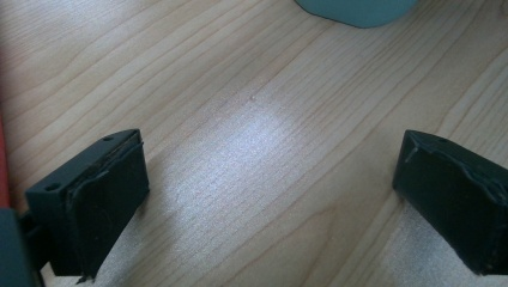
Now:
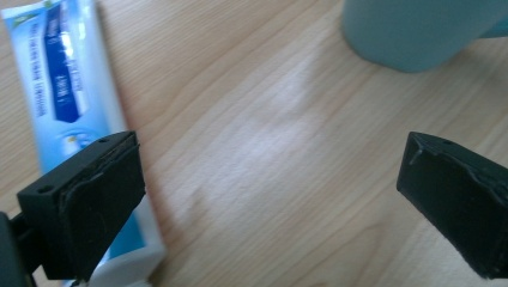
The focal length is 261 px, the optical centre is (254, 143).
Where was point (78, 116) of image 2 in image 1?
out of view
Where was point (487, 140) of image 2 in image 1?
[463, 102]
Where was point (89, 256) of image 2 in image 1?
on the gripper
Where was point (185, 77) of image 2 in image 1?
[92, 33]
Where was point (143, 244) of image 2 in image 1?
out of view
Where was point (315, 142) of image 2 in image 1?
[251, 107]
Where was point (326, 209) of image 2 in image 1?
[261, 190]
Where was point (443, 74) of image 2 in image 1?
[409, 30]
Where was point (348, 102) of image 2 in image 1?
[294, 60]
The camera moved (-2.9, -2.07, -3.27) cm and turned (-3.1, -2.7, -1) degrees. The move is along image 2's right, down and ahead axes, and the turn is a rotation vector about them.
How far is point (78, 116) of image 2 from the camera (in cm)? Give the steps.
Same point in image 1: out of view, so can't triangulate
Depth ~ 11.7 cm
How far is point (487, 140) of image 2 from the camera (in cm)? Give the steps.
Same point in image 1: (463, 102)
Lens distortion: small
With the camera's turn undone = (463, 102) rotated by (3.1, 2.7, 1) degrees = (487, 89)
Disparity in y = 89 - 140 = -51 px
Pixels from centre = 89 - 143 = -54 px
Depth = (focal length * move down - pixels from centre * move ahead) / disparity = (261 * (-2.07) - (-54) * (-3.27)) / (-51) = (-540.27 - 176.58) / (-51) = -716.85 / (-51) = 14.1 cm
